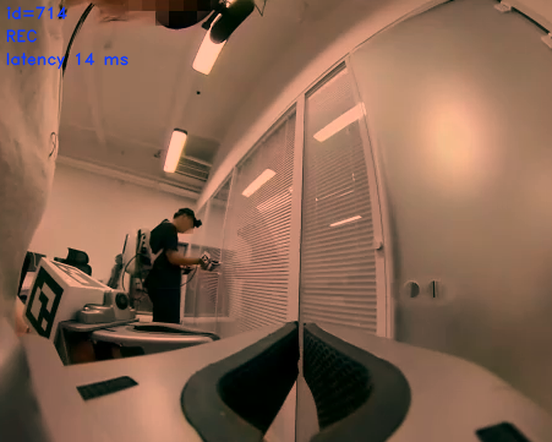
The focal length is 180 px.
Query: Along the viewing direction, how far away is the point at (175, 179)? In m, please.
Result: 3.875
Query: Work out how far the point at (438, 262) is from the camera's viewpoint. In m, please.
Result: 0.371
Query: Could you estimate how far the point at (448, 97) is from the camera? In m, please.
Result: 0.396
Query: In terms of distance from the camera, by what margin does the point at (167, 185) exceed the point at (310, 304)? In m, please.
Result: 3.070
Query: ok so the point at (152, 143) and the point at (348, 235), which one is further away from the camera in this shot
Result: point at (152, 143)
